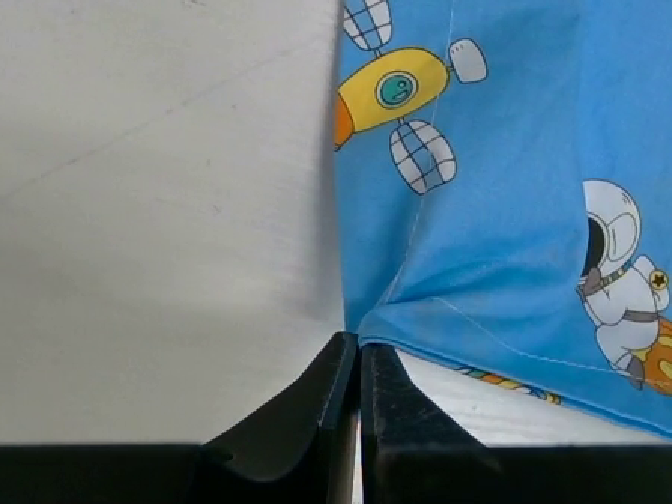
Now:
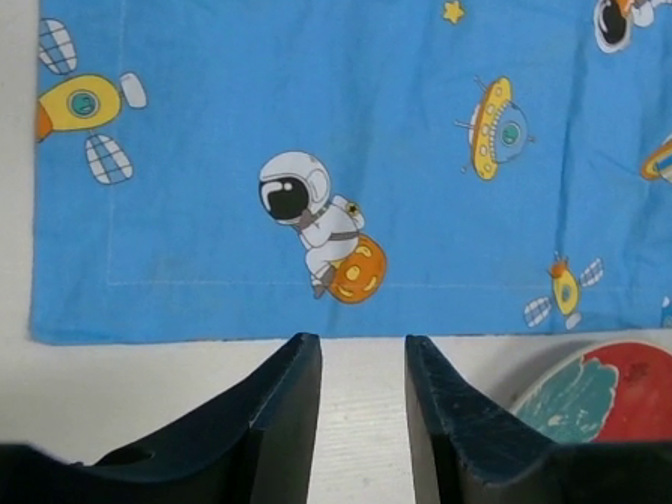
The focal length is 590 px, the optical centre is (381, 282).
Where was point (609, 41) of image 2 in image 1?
out of view
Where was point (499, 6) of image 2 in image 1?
out of view
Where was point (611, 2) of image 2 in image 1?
out of view
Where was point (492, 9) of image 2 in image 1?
out of view
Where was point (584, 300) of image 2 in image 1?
out of view
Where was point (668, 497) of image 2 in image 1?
on the gripper
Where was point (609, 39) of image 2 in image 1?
out of view
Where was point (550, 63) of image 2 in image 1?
out of view
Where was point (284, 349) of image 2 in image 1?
on the gripper
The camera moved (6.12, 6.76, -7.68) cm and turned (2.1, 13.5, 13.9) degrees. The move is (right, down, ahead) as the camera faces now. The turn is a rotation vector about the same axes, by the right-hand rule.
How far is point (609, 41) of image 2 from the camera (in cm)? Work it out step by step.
In image 1: out of view, so can't triangulate
Estimated depth: about 35.6 cm
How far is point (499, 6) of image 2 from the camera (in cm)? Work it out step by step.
In image 1: out of view, so can't triangulate
Estimated depth: about 31.9 cm
